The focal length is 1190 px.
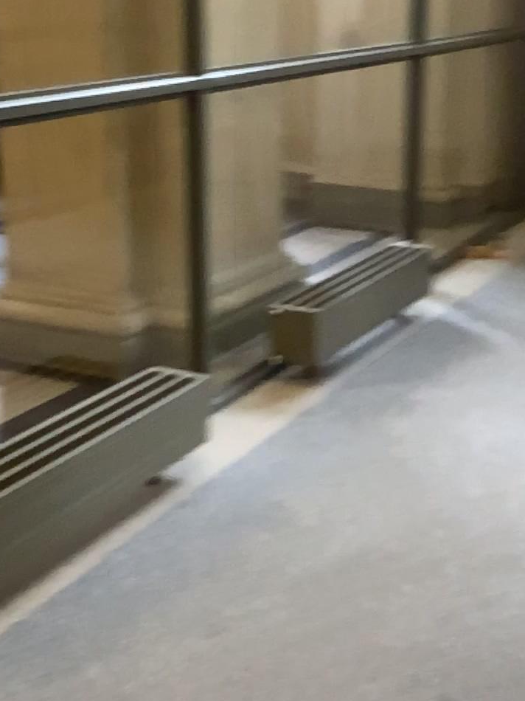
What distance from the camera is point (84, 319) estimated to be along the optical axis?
4.62m

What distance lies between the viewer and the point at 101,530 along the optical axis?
3265 mm

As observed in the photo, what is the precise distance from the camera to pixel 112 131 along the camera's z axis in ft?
14.7

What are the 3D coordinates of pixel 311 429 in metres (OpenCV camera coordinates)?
(0.17, 0.27, 3.99)

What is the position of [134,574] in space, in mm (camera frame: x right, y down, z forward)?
(-323, 565, 3038)

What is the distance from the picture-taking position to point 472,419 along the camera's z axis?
160 inches

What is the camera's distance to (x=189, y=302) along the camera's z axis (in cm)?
467

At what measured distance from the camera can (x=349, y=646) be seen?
2.71 metres

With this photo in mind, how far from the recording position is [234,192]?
491 centimetres

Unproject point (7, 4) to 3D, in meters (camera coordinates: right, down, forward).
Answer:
(-0.95, -1.28, 4.37)

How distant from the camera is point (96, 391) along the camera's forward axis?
364cm

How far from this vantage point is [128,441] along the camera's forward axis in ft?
10.6
